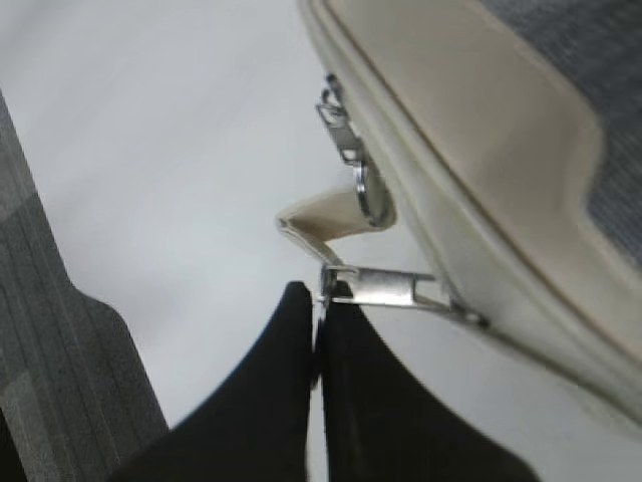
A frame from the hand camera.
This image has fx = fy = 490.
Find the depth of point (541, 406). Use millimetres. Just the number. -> 154
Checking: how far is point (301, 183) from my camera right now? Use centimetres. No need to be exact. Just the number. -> 21
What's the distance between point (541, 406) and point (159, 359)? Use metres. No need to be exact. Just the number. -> 0.15
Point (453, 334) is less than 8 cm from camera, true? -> no
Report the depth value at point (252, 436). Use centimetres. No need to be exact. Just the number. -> 6
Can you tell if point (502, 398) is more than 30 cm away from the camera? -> no
